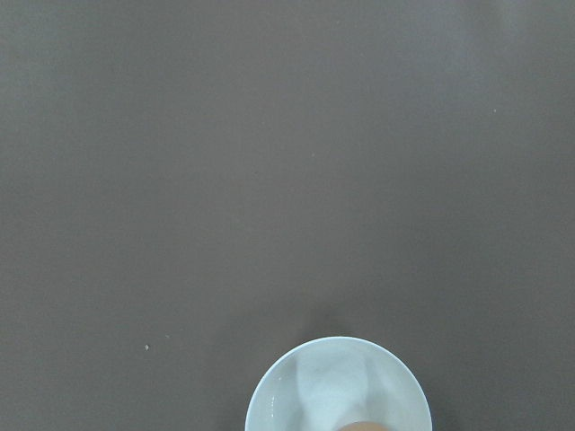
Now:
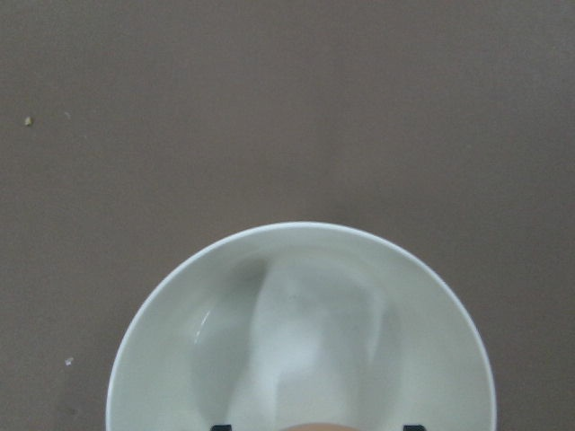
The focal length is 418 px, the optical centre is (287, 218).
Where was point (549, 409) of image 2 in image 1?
[475, 404]
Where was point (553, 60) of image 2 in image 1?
[412, 216]
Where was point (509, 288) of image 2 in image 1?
[431, 346]
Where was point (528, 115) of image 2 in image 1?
[409, 250]
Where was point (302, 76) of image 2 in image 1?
[285, 271]
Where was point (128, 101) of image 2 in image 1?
[198, 317]
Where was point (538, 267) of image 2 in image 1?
[442, 329]
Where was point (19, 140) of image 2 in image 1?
[146, 359]
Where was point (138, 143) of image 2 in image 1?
[211, 338]
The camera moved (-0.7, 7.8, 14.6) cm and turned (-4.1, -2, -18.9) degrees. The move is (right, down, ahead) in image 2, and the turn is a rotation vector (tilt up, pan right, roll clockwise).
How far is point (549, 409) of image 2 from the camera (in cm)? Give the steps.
In image 1: (475, 404)
Lens distortion: small
Without the rotation = (475, 404) rotated by (4.1, 2, 18.9) degrees = (421, 423)
Shift in x = 421 − 549 = -128 px
Pixels from centre = 421 − 287 = 134 px
Depth = (focal length × move right − pixels from centre × move ahead) ÷ shift = (418 × (-0.7) − 134 × 14.6) ÷ (-128) = (-292.6 − 1956.4) ÷ (-128) = -2249 ÷ (-128) = 17.6 cm
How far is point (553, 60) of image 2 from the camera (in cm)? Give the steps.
In image 1: (412, 216)
Lens distortion: small
Without the rotation = (412, 216) rotated by (4.1, 2, 18.9) degrees = (426, 230)
Shift in y = 230 − 60 = 170 px
Pixels from centre = 230 − 218 = 12 px
Depth = (focal length × move down − pixels from centre × move ahead) ÷ shift = (418 × 7.8 − 12 × 14.6) ÷ 170 = (3260.4 − 175.2) ÷ 170 = 3085.2 ÷ 170 = 18.1 cm
